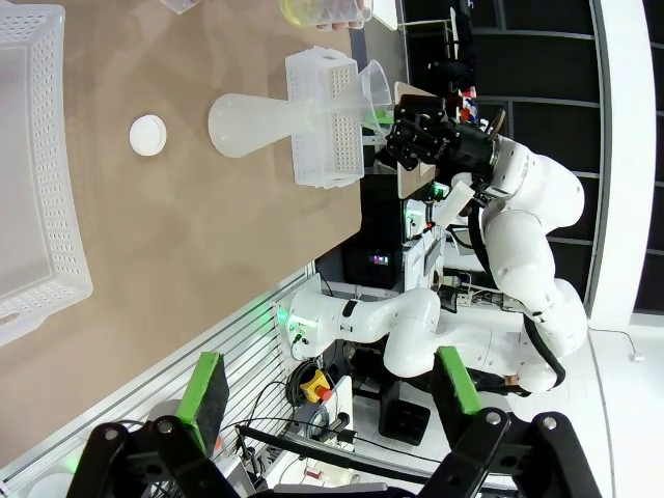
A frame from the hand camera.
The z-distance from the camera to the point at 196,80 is 493 mm.
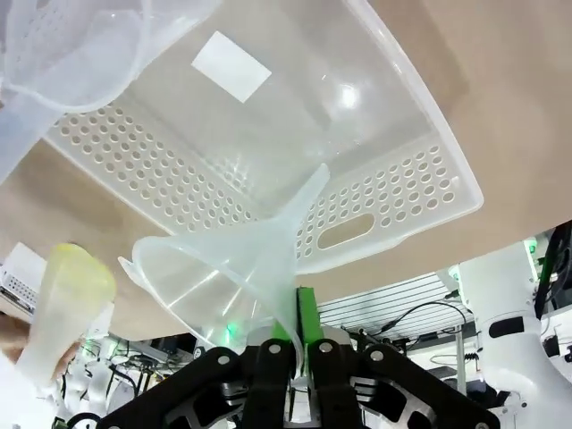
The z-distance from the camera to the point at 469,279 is 486 mm.
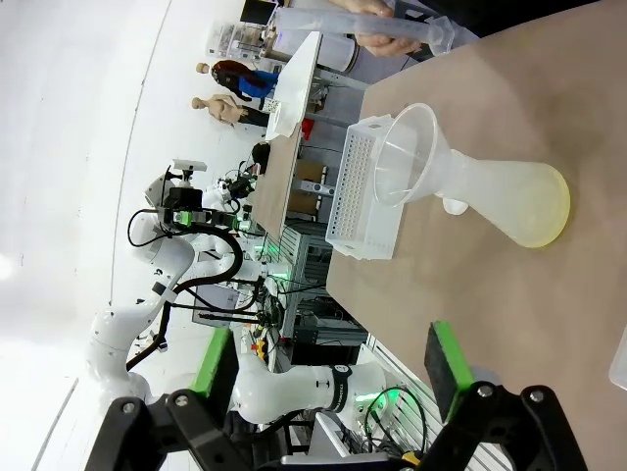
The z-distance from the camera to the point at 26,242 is 3481 mm.
